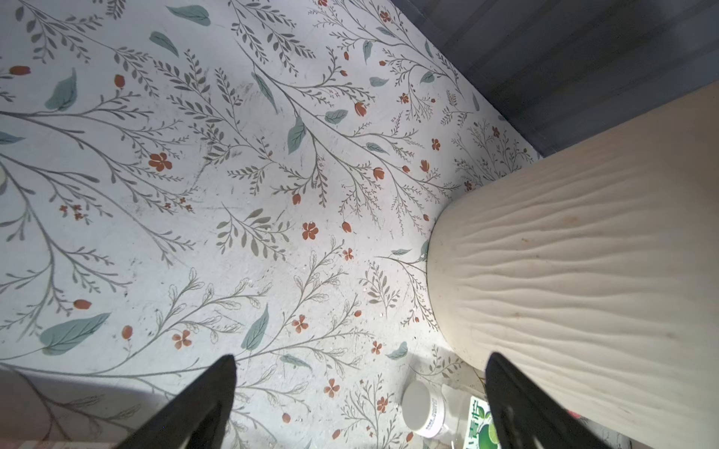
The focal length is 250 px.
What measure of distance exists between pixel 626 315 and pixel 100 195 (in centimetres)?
34.1

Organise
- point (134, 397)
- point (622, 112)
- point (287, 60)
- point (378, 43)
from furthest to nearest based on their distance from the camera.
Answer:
point (622, 112) → point (378, 43) → point (287, 60) → point (134, 397)

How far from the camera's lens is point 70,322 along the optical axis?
16.0 cm

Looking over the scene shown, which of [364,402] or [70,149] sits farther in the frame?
[364,402]

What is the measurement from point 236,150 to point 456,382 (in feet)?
1.08

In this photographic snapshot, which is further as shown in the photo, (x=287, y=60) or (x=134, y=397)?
(x=287, y=60)

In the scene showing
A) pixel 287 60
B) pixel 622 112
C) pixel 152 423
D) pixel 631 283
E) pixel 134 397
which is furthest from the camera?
pixel 622 112

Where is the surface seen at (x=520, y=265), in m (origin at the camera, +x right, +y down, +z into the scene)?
(0.126, 0.030, 0.198)

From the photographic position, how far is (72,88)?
17.9 centimetres

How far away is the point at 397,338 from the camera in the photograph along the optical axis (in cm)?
26.8

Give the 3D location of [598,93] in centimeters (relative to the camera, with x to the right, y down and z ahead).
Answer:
(36.4, -18.7, 38.5)

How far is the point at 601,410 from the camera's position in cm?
17.3

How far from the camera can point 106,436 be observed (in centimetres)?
16.0

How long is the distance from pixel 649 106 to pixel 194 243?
61.6 cm

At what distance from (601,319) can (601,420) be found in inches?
3.49

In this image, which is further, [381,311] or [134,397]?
[381,311]

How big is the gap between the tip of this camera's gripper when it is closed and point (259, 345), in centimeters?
14.6

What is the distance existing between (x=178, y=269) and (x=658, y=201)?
30.5 centimetres

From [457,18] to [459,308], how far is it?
37.6cm

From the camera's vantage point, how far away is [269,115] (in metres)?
0.24

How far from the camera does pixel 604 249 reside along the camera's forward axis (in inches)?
5.98

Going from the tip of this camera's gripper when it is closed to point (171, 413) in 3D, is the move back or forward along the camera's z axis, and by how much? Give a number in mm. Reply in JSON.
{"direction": "back", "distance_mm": 27}

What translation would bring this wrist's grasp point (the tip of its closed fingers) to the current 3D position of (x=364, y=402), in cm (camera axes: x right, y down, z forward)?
(0.5, 10.8, 14.6)

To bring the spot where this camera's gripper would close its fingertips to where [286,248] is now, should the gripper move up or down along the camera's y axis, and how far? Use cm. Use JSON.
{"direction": "up", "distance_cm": 3.0}

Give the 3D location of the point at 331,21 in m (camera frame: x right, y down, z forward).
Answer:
(-0.034, -0.224, 0.296)

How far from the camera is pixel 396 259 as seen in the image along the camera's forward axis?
0.28 meters

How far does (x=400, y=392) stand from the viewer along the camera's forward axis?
10.20 inches
